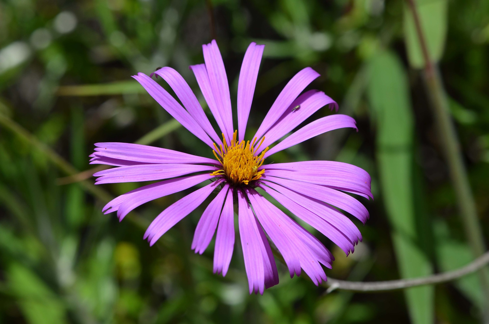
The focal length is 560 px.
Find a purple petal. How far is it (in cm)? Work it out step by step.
Position in the image: (146, 153)
Opposite edges: (95, 148), (219, 163)
Size in pixels = √((219 − 95)² + (163 − 148)²) = 125 px
Physical size ≈ 2.0 cm
Distance from the camera = focal length × physical size / size in pixels = 560 × 2.0 / 125 = 9.0 cm
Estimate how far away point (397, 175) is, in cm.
12.6
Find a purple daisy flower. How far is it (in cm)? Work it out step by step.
Position in the image: (244, 173)
Opposite edges: (96, 144), (360, 234)
Size in pixels = √((360 − 96)² + (234 − 144)²) = 279 px
Physical size ≈ 4.6 cm
Distance from the camera = focal length × physical size / size in pixels = 560 × 4.6 / 279 = 9.2 cm
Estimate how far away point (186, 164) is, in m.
0.09
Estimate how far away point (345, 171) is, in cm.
9.1
